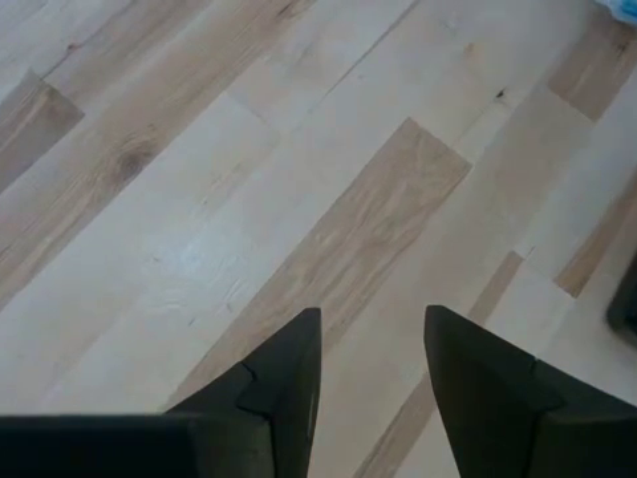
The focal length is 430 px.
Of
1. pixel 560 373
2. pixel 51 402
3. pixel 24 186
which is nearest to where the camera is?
pixel 560 373

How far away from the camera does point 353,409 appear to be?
8.08 inches

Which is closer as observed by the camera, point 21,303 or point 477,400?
point 477,400

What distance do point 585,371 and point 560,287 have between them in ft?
0.146

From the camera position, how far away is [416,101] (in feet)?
0.807

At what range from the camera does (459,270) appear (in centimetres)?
22.4

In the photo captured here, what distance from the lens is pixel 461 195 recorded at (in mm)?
234

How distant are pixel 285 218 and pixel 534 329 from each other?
0.143m

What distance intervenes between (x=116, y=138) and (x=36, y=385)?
12.6 centimetres

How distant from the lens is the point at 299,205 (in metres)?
0.228

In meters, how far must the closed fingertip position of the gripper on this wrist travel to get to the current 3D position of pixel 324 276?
0.112

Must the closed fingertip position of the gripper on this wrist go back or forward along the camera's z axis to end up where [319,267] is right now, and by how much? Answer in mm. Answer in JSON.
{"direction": "forward", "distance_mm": 112}

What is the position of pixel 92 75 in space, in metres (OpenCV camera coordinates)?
(-0.122, -0.089, 0.238)

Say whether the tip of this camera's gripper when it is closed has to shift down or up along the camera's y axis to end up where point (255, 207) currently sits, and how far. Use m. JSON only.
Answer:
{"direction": "up", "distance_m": 0.036}

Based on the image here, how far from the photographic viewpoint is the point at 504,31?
0.261 m

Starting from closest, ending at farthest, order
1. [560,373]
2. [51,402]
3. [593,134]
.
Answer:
[560,373] < [51,402] < [593,134]

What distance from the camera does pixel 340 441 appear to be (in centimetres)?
20.2

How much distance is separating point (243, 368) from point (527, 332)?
0.193 meters

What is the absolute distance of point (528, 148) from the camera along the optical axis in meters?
0.243

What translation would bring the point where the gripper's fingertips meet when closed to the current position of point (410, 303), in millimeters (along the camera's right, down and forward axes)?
(32, 13, 110)

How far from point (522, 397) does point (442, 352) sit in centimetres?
3.0

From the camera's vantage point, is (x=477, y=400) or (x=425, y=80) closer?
(x=477, y=400)

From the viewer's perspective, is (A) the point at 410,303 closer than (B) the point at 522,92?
Yes

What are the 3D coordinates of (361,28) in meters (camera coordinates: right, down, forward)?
(0.026, -0.125, 0.255)

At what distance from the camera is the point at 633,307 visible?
0.212m

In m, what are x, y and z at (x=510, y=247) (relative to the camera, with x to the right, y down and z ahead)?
(0.105, 0.005, 0.229)

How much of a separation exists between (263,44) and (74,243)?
14.8 cm
